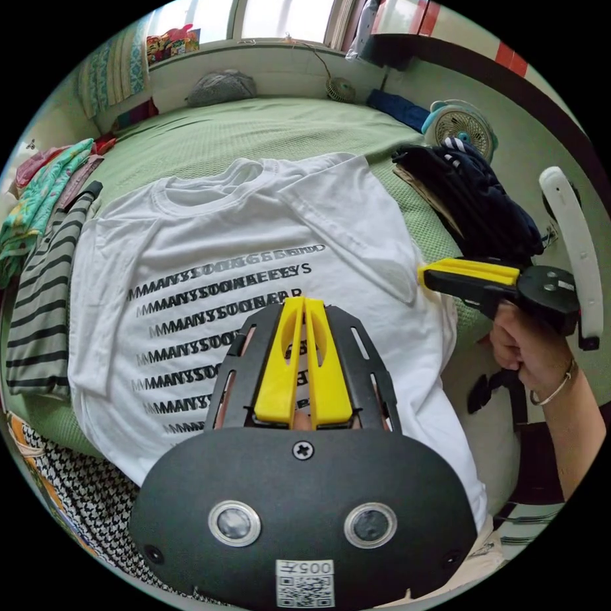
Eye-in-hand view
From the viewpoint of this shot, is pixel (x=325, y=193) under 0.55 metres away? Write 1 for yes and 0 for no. 1
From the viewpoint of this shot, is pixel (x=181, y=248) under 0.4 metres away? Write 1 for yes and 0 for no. 1
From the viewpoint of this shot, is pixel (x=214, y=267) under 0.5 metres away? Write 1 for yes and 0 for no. 1
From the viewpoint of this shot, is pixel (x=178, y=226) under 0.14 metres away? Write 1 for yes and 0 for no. 0
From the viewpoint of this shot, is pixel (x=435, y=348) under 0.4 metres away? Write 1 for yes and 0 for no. 1
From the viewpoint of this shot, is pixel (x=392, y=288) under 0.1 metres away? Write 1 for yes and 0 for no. 0
